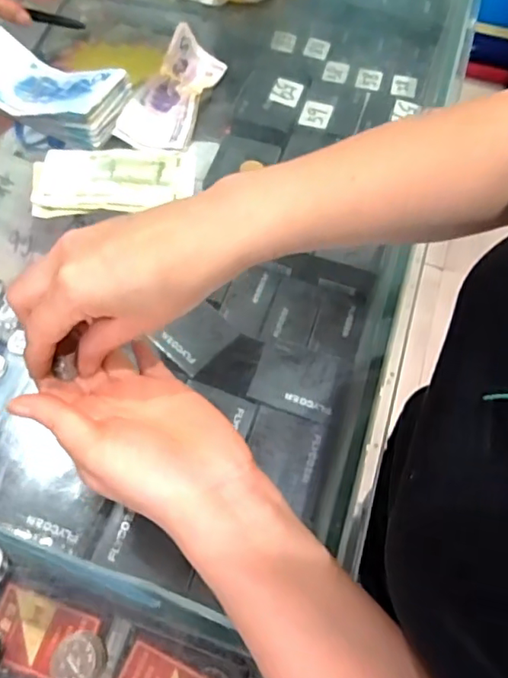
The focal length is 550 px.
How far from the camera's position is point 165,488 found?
0.260m

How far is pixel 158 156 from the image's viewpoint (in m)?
0.470

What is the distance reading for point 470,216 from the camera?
0.328 metres

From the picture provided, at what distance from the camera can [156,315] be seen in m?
0.284

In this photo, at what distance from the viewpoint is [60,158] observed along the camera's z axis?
18.42 inches

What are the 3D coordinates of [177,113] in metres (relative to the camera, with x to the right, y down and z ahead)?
(-0.070, -0.205, 0.494)

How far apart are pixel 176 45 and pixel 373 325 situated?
1.046 ft

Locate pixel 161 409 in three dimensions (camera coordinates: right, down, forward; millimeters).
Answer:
(-51, 39, 305)

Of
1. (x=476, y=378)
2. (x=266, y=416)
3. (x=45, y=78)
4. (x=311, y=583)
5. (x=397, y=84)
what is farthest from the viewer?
(x=397, y=84)

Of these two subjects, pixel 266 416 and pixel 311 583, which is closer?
pixel 311 583

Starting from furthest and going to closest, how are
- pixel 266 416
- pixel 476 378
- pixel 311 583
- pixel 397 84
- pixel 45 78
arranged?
pixel 397 84
pixel 45 78
pixel 266 416
pixel 311 583
pixel 476 378

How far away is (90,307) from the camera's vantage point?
0.267 m

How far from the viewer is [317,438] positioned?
44.0 cm

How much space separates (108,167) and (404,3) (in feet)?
1.751

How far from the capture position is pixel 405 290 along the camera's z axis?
0.438 m

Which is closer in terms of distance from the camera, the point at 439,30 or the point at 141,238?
the point at 141,238

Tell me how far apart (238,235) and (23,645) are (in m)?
0.391

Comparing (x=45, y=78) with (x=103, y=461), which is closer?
(x=103, y=461)

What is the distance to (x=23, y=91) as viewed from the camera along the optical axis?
0.492 m

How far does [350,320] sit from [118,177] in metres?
0.249

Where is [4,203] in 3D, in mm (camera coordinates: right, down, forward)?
(-292, -158, 629)

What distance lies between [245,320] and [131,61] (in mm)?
513

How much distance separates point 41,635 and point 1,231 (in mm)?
425
